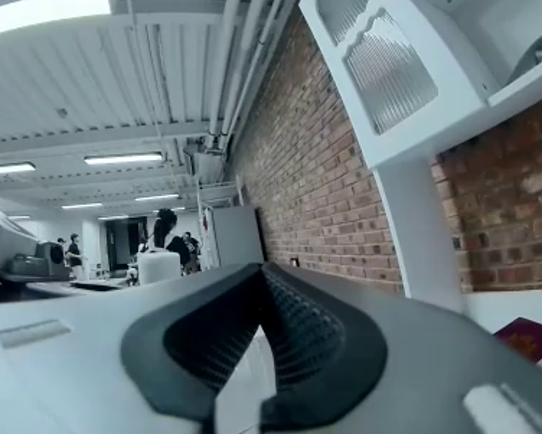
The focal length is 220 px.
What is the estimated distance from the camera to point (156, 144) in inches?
126.46

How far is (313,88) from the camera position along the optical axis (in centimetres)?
109.1

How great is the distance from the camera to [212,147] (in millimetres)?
3125

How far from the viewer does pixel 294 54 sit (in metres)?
1.157

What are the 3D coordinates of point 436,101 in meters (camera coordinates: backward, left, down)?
(-0.294, -0.296, -0.183)

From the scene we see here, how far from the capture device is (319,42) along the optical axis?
1.676ft

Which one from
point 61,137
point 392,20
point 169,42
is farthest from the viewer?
point 61,137

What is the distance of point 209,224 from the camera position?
240.8 cm

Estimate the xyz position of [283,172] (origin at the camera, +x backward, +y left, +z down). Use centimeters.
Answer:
(-174.3, -10.2, -35.9)

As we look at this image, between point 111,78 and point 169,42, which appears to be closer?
point 169,42

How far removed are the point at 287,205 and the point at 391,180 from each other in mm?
1305

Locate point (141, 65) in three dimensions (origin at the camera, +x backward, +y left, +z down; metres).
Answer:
(-1.559, 1.276, -1.400)

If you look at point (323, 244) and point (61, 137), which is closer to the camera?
point (323, 244)

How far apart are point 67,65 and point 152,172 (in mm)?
2699

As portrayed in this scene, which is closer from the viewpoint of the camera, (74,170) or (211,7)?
(211,7)

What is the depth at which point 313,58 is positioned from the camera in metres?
1.000

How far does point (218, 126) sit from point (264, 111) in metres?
1.008

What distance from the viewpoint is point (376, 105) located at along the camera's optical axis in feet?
1.411

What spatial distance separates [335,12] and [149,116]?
280.9 cm

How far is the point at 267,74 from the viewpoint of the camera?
1.624 metres

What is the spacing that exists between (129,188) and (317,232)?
399.9 cm

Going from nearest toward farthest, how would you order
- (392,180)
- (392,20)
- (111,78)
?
(392,20), (392,180), (111,78)

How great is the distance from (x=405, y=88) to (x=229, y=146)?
3.284 m
